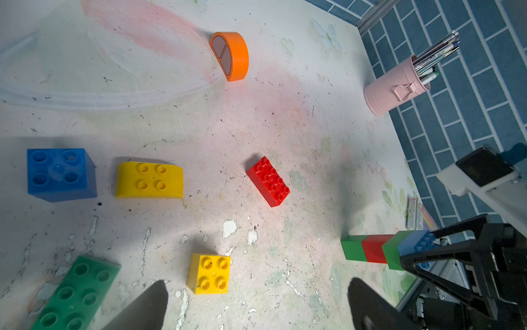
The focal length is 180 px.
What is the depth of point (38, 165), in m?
0.134
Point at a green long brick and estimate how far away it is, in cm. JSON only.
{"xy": [352, 243], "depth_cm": 31.5}
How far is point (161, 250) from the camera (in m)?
0.194
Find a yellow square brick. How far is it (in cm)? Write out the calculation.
Location: (145, 180)
Edge pixels: (149, 163), (149, 197)
Apparent span = 197 - 163 = 34 px
Real span ~ 3.3 cm
Distance from the camera = focal length * real span / apparent span = 180 * 3.3 / 34 = 17.5 cm
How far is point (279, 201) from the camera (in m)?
0.261
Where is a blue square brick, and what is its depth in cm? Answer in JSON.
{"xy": [61, 170], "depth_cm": 14.1}
